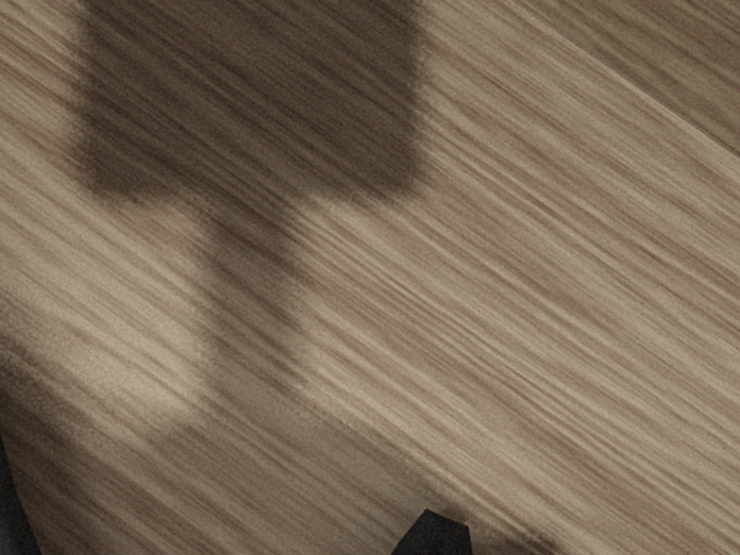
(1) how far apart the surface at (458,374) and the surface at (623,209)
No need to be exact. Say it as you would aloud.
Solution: Four centimetres
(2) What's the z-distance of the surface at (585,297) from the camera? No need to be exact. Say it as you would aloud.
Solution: Fifteen centimetres
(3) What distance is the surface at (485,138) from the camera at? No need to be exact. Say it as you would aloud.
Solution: Fifteen centimetres
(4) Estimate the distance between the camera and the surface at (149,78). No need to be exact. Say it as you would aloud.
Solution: Fourteen centimetres
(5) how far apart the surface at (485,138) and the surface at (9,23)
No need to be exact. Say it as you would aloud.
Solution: Eight centimetres
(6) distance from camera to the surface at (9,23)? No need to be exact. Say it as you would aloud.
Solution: Fourteen centimetres
